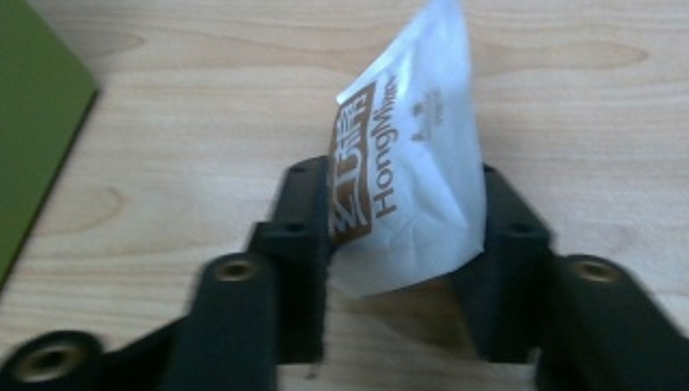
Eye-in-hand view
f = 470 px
> what is distance of the surface at [616, 106] to the camera
(in mm) Digits only.
128
> Range to the surface at [554, 286] (mm)? Digits only.
72
> which is nearer, the surface at [512, 355] or the surface at [258, 135]
surface at [512, 355]
> The surface at [577, 14] vs the surface at [14, 115]: is the first one nearer the camera?
No
> the depth at the surface at [584, 22] (mm)? Digits only.
143
> Please determine how far apart the surface at [512, 355] and the surface at [258, 135] are. (in mm) Digits only.
92
